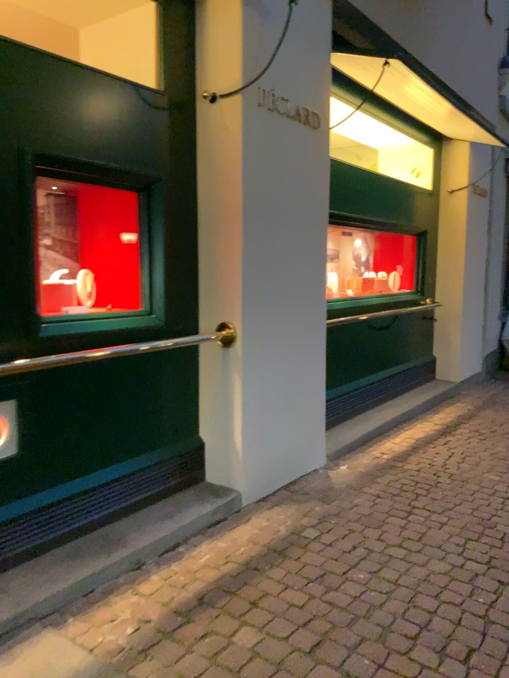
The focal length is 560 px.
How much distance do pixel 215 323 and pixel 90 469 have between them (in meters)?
1.03

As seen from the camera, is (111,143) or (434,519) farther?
(434,519)

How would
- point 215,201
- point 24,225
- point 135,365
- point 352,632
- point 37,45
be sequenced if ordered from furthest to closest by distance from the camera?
point 37,45
point 215,201
point 135,365
point 24,225
point 352,632

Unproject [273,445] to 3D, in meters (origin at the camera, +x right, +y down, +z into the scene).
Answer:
(0.12, 0.70, 3.47)

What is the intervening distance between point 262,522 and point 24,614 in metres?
1.29

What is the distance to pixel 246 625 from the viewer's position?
2.13 m

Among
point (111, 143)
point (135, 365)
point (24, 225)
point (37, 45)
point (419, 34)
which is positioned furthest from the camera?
point (419, 34)

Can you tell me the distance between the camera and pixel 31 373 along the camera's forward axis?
2.40 metres

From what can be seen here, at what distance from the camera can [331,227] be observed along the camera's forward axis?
460cm

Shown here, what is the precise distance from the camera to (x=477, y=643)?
2.10m

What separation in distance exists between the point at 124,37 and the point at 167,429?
2.23 metres

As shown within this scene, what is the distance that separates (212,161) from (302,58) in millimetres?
927

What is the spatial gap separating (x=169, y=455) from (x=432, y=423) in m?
2.72

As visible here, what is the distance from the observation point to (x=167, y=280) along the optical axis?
310 centimetres

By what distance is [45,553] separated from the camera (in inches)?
94.6

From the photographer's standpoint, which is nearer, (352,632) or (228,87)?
(352,632)

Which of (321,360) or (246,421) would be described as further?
(321,360)

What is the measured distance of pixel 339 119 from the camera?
4629mm

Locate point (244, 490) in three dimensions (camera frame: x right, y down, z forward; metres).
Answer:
(-0.05, 0.91, 3.24)

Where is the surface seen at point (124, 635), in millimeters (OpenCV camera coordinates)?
(-466, 1102, 2043)

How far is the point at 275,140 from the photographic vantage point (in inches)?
129

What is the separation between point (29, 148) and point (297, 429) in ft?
7.52

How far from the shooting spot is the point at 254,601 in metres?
2.28
